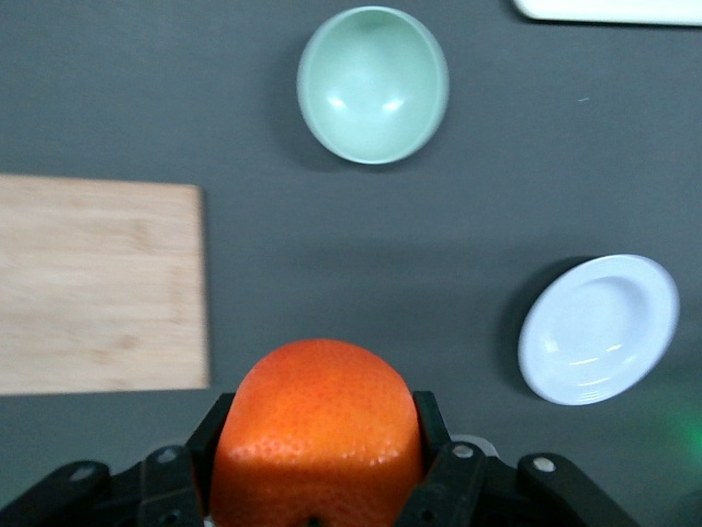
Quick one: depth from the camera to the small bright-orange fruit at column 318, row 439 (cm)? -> Roughly 11.5 cm.
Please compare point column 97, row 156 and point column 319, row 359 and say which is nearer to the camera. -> Point column 319, row 359.
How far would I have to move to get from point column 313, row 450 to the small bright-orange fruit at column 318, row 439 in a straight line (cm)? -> Roughly 0.3 cm.
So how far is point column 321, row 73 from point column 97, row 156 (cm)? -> Roughly 23.5 cm.
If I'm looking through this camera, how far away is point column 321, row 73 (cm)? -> Roughly 40.8 cm.
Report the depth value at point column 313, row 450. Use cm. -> Roughly 11.4 cm.
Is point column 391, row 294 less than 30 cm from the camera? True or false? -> False.
